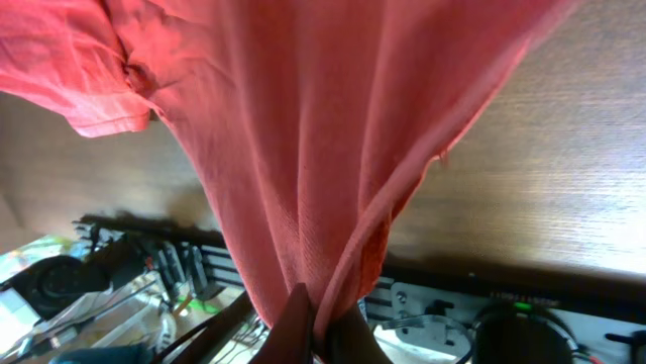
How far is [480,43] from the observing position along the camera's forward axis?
0.206 m

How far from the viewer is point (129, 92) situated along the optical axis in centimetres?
36.7

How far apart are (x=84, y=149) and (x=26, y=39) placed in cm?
20.7

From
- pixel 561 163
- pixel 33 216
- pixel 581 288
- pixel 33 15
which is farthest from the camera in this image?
pixel 33 216

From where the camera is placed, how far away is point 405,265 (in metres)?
0.306

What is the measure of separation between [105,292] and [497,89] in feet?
1.613

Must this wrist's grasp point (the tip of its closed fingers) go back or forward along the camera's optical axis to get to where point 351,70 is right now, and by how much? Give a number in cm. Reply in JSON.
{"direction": "forward", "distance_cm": 13.7}

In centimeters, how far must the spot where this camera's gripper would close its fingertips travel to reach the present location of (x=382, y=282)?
22.4

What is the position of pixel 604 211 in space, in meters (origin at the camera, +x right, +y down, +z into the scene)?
(0.189, 0.020, 0.216)

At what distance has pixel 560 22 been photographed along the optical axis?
7.44 inches

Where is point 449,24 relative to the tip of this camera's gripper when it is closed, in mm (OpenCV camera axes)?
(81, -133, 109)

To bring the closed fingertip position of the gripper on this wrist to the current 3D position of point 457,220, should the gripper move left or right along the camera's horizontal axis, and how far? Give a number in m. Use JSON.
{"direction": "right", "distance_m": 0.112}

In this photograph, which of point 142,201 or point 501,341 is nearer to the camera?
point 501,341

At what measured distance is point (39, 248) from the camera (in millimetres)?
825

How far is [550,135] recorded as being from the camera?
0.215 m

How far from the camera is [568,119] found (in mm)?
208

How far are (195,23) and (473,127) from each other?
263 mm

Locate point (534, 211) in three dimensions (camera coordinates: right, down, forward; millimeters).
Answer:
(156, 22, 236)

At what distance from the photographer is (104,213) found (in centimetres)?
57.4

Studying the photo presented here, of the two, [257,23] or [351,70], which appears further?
[257,23]

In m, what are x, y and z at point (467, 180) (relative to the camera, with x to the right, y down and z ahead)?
(0.114, -0.001, 0.252)

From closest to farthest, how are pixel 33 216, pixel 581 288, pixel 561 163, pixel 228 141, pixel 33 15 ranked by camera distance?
pixel 561 163, pixel 581 288, pixel 228 141, pixel 33 15, pixel 33 216

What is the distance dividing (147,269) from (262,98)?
345 millimetres

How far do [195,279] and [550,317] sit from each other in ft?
1.273

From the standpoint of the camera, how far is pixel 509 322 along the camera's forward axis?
236mm

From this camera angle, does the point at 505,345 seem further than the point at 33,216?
No

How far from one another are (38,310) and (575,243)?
527mm
